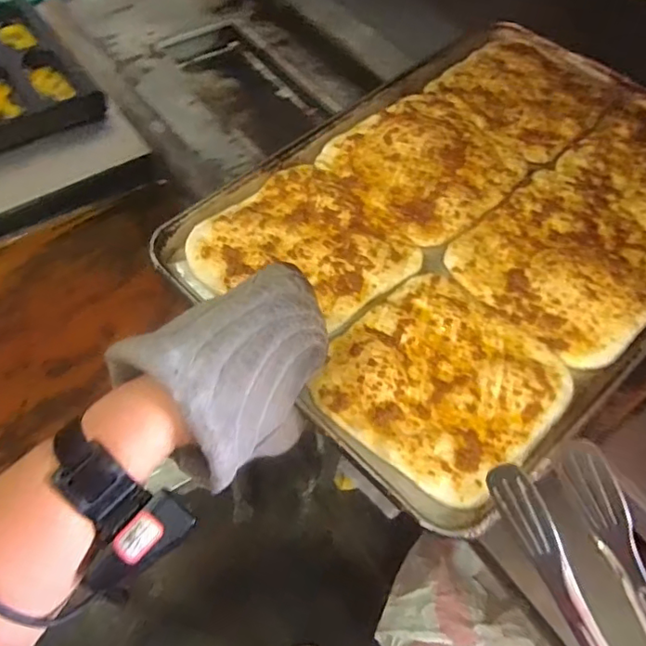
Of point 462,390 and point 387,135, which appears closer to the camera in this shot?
point 462,390

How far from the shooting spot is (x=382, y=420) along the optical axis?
479mm

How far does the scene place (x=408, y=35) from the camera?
32.70 inches

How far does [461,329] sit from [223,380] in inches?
10.22

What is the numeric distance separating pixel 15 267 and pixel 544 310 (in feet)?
2.385

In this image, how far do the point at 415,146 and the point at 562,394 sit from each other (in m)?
0.324

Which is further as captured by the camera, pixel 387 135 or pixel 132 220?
pixel 132 220

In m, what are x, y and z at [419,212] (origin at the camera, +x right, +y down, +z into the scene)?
(0.102, -0.118, 0.621)

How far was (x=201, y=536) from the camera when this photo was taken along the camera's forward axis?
50.67 inches

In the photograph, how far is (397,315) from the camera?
0.529 metres

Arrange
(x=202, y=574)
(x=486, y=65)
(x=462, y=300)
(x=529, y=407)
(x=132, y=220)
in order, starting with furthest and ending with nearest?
(x=202, y=574) → (x=132, y=220) → (x=486, y=65) → (x=462, y=300) → (x=529, y=407)

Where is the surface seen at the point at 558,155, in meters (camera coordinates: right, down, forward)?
(0.266, -0.190, 0.679)

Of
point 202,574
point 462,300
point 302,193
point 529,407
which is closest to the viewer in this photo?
point 529,407

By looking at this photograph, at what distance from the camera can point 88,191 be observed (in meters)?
0.922

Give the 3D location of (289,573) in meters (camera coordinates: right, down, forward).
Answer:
(-0.081, 0.584, 1.302)

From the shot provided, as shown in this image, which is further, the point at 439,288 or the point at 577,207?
the point at 577,207

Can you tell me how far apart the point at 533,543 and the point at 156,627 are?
1.155 m

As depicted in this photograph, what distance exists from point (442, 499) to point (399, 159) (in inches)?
15.17

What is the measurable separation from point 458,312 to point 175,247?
11.50 inches

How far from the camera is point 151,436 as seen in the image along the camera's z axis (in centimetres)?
34.7

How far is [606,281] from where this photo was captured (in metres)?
0.549

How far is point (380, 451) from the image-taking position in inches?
18.21

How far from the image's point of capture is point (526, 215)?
62.0 cm
